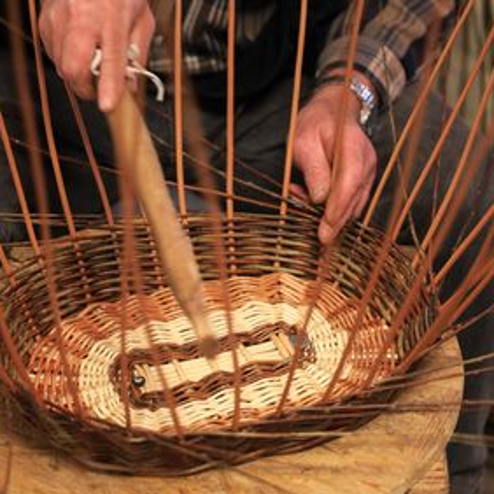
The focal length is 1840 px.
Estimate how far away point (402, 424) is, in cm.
146.5
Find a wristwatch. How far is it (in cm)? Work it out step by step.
Pixel: (359, 95)
Edge pixels: (333, 74), (372, 116)
Apparent size = √((372 − 333)² + (116 − 74)²) = 57 px
Real size ≈ 5.5 cm
Depth = focal length × real size / apparent size = 1840 × 5.5 / 57 = 177.5 cm
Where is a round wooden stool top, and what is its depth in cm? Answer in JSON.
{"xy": [216, 491], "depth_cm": 139.8}
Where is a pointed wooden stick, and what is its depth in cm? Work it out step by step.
Pixel: (160, 216)
Edge pixels: (121, 97), (212, 352)
Apparent size = √((212 − 121)² + (352 − 97)²) = 271 px
Real size ≈ 20.5 cm
Depth = focal length × real size / apparent size = 1840 × 20.5 / 271 = 139.2 cm
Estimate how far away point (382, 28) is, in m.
1.857
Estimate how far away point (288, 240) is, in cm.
164.6
